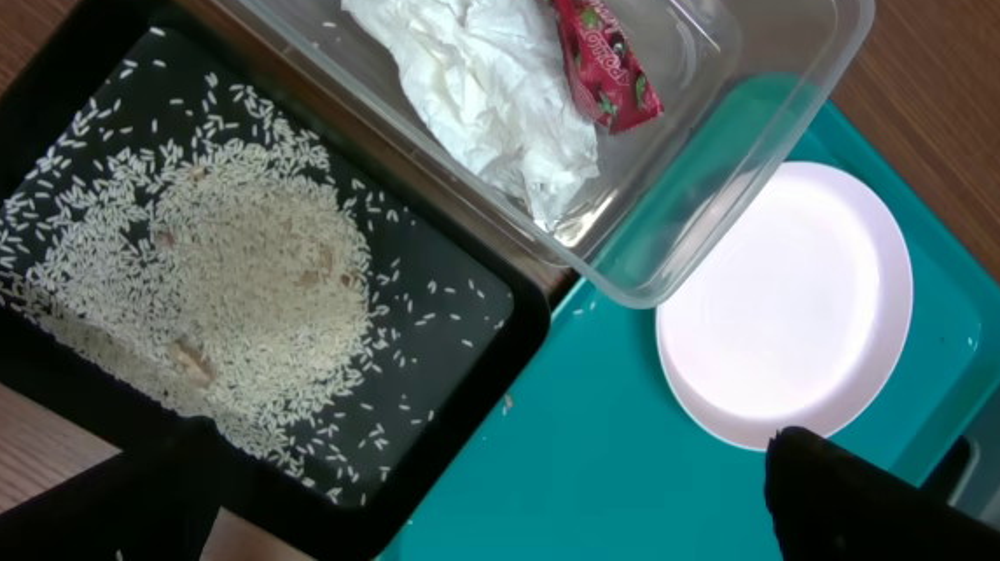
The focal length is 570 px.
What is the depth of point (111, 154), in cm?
28.9
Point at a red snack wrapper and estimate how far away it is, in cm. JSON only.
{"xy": [619, 103], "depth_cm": 28.8}
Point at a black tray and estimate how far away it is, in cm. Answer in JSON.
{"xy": [347, 532], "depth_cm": 33.0}
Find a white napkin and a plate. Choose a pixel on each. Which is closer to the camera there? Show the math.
White napkin: at (451, 9), depth ≈ 28.6 cm
Plate: at (782, 325), depth ≈ 37.8 cm
Depths: 28.6 < 37.8
Answer: white napkin
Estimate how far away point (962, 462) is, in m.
0.399
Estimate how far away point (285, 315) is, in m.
0.315
